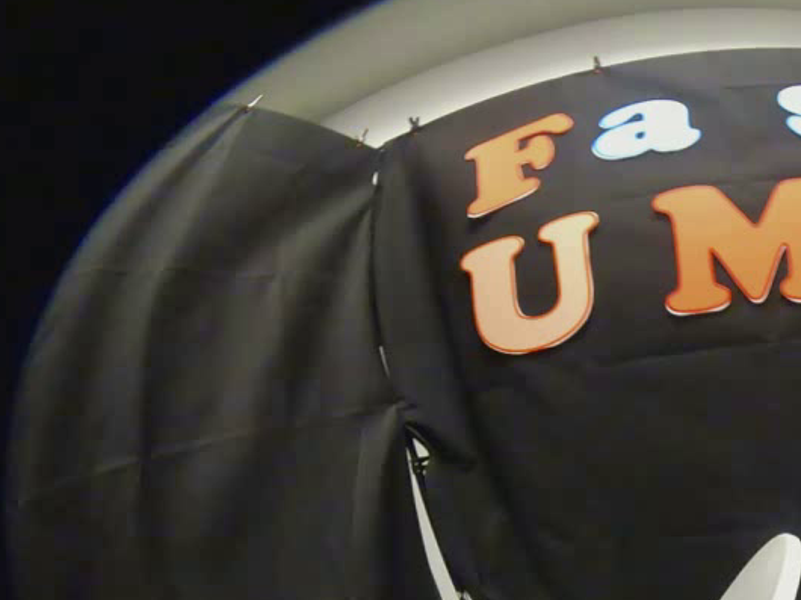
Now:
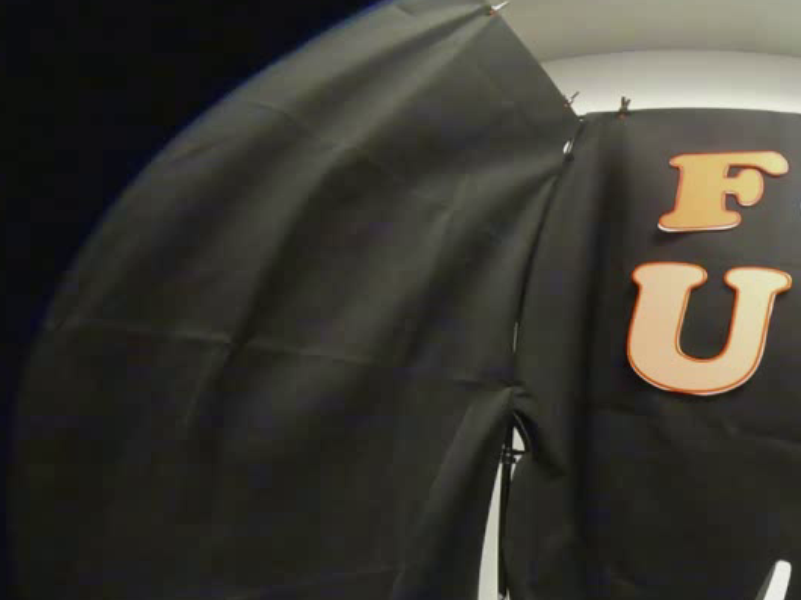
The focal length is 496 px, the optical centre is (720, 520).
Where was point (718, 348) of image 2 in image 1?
[554, 298]
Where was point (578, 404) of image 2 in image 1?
[462, 396]
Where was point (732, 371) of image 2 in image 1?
[572, 313]
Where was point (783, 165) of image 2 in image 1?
[567, 121]
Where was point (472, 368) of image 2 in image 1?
[351, 398]
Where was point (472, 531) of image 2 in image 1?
[408, 542]
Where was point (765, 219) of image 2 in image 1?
[562, 174]
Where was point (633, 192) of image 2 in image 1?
[441, 195]
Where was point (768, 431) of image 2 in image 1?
[626, 356]
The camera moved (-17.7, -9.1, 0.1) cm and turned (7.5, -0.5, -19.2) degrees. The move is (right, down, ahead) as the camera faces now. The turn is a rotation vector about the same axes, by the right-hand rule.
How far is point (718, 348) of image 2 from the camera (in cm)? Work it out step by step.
Same point in image 1: (554, 298)
Lens distortion: too large to triangulate
Depth ~ 104.4 cm
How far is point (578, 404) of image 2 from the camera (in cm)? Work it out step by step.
Same point in image 1: (462, 396)
Lens distortion: too large to triangulate
Depth ~ 117.2 cm
